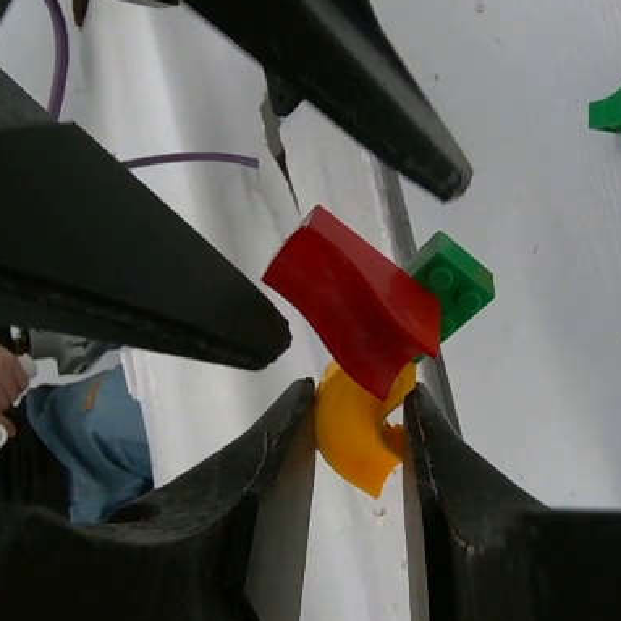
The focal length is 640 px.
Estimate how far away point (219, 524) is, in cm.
6.8
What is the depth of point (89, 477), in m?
0.87
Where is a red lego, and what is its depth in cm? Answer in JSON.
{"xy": [372, 314], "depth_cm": 11.7}
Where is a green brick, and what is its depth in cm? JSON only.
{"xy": [443, 269], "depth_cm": 12.6}
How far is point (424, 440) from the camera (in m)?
0.10
